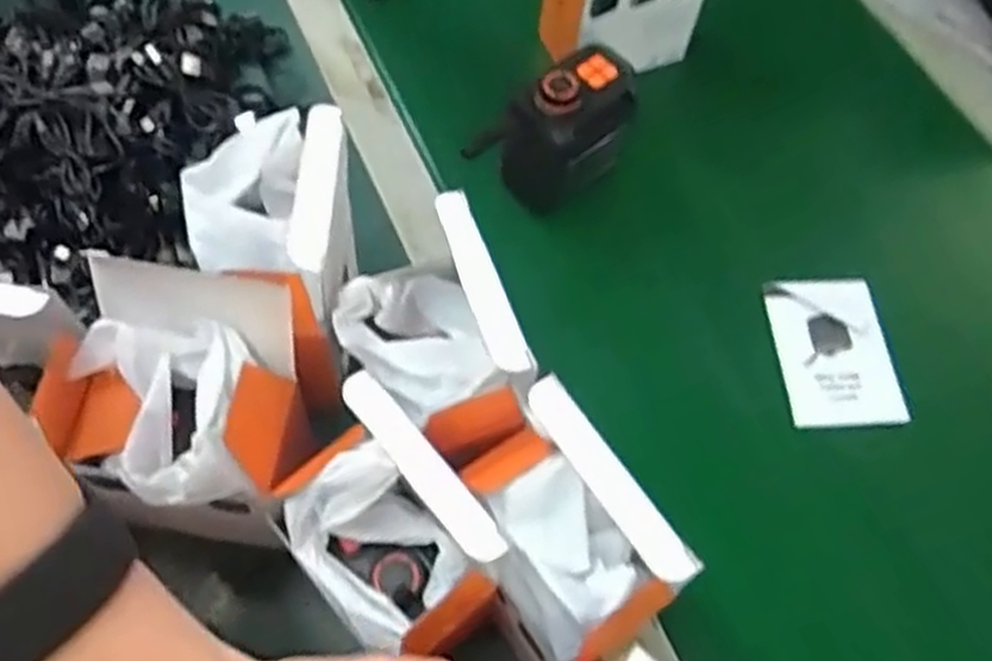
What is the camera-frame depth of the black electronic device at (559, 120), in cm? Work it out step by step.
Opposite edges: (629, 65), (506, 189)
True size across the view ≈ 11.6 cm
Size in pixels = √((629 - 506)² + (189 - 65)²) = 175 px
Focal length ≈ 910 px
Distance from the camera = focal length × true size / size in pixels = 910 × 11.6 / 175 = 60.3 cm
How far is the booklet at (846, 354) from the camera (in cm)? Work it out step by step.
Opposite edges: (815, 280), (852, 428)
True size across the view ≈ 9.9 cm
Size in pixels = √((852 - 815)² + (428 - 280)²) = 153 px
Distance from the camera = focal length × true size / size in pixels = 910 × 9.9 / 153 = 58.9 cm
